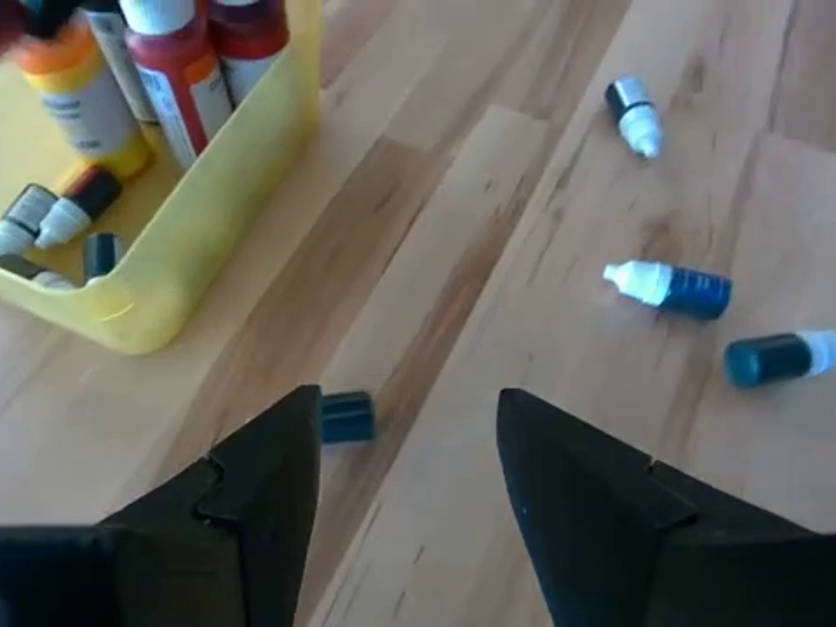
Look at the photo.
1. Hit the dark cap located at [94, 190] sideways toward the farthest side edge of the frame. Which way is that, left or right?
right
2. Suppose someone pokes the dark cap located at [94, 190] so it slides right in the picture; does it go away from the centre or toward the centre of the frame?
toward the centre
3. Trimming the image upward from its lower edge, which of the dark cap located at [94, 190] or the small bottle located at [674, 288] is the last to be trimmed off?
the dark cap
